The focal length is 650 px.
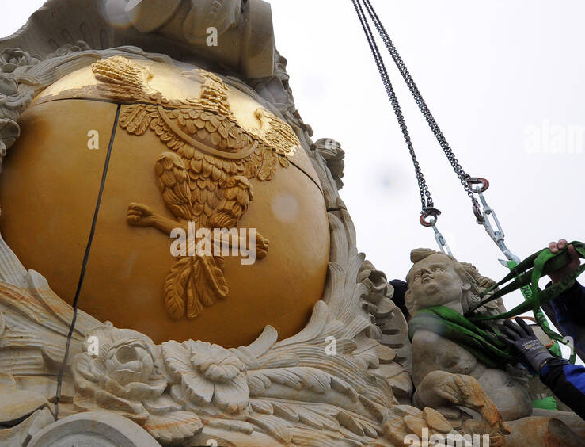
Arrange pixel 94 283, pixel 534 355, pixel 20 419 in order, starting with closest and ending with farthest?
pixel 20 419
pixel 94 283
pixel 534 355

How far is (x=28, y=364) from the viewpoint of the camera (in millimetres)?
2467

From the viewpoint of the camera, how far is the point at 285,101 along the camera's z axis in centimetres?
446

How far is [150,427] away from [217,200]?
1325mm

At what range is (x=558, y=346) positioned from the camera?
436cm

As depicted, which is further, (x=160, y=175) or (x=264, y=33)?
(x=264, y=33)

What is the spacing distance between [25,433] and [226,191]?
5.37ft

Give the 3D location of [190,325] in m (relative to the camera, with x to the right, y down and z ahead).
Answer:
(-0.49, 0.49, 3.08)

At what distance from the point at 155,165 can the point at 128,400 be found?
129 cm

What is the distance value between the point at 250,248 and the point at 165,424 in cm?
118

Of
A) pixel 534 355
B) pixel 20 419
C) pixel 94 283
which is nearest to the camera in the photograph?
pixel 20 419

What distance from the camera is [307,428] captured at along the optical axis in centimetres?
281

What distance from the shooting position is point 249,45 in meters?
4.17

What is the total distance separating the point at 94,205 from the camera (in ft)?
9.98

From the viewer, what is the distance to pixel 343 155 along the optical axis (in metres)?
4.64

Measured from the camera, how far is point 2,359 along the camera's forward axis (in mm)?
2438

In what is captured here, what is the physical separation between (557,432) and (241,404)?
1.78 metres

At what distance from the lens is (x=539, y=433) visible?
3461 mm

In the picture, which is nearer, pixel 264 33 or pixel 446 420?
pixel 446 420

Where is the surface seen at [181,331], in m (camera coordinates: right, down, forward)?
(-0.53, 0.51, 3.04)

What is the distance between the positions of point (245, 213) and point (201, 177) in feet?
0.99

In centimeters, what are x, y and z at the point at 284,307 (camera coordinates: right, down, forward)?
(-4, 45, 345)

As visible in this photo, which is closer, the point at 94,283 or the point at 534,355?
the point at 94,283
